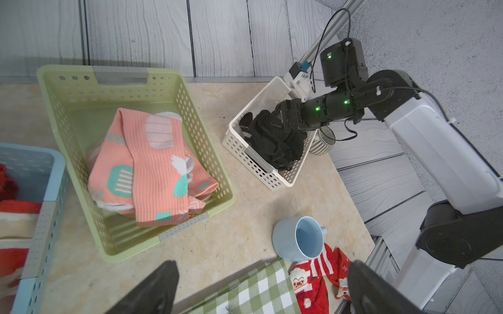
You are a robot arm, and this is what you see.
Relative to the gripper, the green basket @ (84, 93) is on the left.
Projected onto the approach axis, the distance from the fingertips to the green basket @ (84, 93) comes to 0.269 m.
